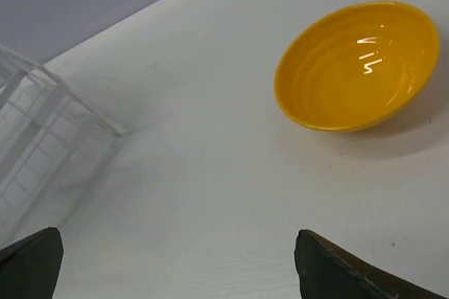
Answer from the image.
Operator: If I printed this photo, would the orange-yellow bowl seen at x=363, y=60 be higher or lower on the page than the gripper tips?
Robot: higher
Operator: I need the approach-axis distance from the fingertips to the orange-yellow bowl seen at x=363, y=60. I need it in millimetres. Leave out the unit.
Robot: 237
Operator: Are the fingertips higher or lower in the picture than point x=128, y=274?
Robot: higher
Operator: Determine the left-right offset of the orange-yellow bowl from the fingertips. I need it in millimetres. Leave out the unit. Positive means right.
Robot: +156
